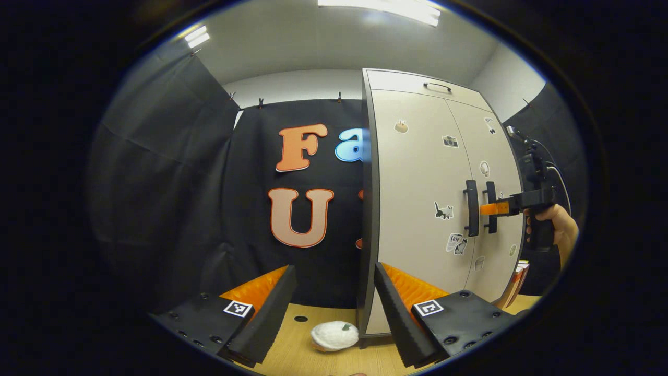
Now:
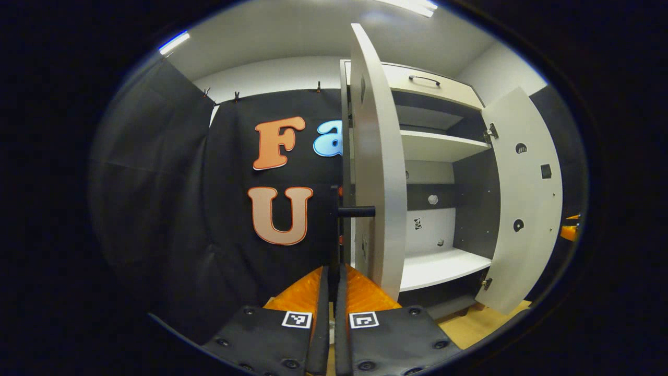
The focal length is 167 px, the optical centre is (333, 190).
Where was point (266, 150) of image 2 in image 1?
[289, 154]
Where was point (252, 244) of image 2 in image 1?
[267, 245]
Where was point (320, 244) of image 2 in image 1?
[339, 248]
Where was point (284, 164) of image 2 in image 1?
[306, 167]
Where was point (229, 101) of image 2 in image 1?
[254, 107]
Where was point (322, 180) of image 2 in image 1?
[343, 183]
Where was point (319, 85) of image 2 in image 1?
[340, 96]
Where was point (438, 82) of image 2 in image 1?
[449, 88]
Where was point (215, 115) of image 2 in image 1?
[239, 119]
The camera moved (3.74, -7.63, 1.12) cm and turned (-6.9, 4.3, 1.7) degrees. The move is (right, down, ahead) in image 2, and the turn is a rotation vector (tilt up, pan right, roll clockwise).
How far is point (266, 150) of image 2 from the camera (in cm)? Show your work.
Match in image 1: (289, 154)
Lens distortion: too large to triangulate
Depth ~ 74.9 cm
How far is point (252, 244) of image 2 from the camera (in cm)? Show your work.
Match in image 1: (267, 245)
Lens distortion: too large to triangulate
Depth ~ 74.6 cm
